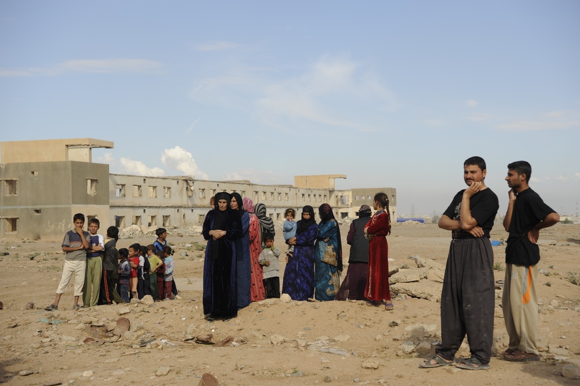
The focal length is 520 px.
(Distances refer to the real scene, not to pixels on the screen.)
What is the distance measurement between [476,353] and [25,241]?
2925 centimetres

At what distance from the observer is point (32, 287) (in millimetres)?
13312

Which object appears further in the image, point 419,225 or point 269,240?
point 419,225

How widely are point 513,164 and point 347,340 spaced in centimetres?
283

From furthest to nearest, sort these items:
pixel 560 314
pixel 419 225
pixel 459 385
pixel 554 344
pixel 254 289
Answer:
pixel 419 225, pixel 254 289, pixel 560 314, pixel 554 344, pixel 459 385

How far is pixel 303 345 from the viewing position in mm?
6012

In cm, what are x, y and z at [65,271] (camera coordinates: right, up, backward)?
(-358, -125, -827)

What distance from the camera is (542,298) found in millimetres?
9172

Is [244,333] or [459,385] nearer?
[459,385]

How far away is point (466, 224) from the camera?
4.47m

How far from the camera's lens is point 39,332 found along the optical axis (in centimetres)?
696

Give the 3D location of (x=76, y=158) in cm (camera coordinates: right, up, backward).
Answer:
(-1331, 217, -3244)

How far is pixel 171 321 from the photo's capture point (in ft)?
24.9

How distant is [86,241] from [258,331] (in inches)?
131

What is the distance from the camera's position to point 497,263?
521 inches

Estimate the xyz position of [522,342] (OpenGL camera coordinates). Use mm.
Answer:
(2100, -1353, -4695)

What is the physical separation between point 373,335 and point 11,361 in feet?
13.7

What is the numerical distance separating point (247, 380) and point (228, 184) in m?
42.6

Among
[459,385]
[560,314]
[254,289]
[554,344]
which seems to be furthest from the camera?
[254,289]

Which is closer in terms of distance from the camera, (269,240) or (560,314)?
(560,314)

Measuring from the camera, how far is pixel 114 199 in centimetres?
3459

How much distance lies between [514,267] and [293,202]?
176ft

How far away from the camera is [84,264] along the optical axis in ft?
27.2
